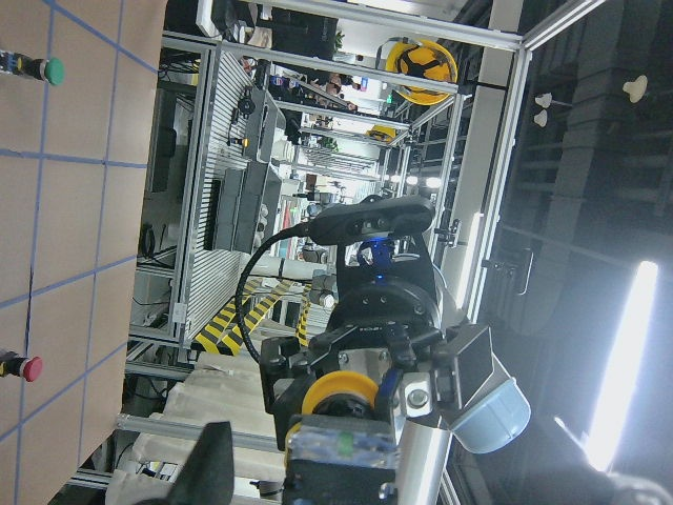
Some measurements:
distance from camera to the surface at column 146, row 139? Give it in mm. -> Approximately 1254mm.
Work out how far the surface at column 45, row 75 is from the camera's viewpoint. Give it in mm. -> Approximately 675mm.
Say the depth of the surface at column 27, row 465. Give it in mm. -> Approximately 925mm.
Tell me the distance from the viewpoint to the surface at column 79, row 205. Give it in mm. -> Approximately 965mm.
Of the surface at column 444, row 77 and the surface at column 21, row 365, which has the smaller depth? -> The surface at column 21, row 365.
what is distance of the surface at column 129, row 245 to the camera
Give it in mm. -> Approximately 1256mm.
